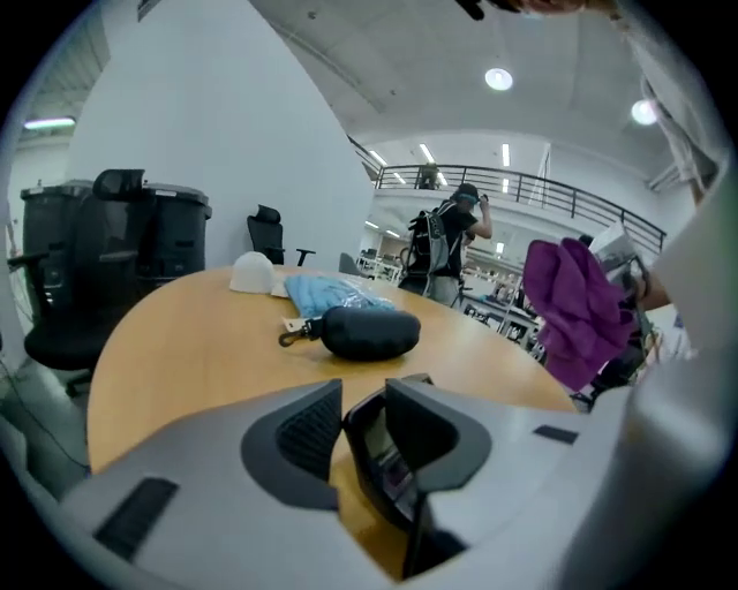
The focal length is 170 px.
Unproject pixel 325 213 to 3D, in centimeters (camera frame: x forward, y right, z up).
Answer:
(237.2, -59.1, 119.5)

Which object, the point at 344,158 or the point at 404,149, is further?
the point at 404,149

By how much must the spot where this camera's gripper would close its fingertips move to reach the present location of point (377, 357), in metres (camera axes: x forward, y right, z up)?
(0.124, 0.008, -0.034)

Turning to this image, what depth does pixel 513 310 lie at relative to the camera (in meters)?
1.39

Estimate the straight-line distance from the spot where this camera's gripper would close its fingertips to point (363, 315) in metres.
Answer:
0.11

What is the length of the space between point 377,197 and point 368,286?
5126mm

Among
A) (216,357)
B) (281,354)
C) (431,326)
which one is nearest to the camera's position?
(216,357)

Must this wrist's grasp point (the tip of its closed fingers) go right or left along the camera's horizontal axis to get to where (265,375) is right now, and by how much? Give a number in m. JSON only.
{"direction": "left", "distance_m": 0.112}

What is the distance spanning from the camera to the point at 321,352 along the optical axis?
8.83 inches

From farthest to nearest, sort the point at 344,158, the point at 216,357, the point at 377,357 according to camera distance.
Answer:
the point at 344,158
the point at 377,357
the point at 216,357

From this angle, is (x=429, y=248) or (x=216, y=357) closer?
(x=216, y=357)

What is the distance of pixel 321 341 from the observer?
0.807ft

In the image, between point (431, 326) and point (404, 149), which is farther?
point (404, 149)

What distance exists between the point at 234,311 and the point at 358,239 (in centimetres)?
312.0

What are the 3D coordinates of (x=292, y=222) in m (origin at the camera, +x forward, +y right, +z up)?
(2.015, -0.935, 0.919)

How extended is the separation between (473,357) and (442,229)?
35.81 inches

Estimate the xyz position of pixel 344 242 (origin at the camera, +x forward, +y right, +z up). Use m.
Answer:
(2.918, -0.380, 0.913)

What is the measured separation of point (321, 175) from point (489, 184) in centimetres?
401.7

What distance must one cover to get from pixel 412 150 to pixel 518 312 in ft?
24.27

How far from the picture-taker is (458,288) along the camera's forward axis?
1.12 meters

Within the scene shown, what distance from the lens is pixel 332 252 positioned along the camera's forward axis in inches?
109.99

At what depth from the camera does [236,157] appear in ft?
3.95

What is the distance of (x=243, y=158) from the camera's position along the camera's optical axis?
4.132 ft

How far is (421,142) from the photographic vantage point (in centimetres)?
501.5

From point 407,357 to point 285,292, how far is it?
28.8cm

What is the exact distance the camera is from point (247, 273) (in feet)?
1.06

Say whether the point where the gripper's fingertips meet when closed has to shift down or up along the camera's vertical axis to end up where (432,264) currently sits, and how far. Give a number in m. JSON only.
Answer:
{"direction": "up", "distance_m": 0.240}
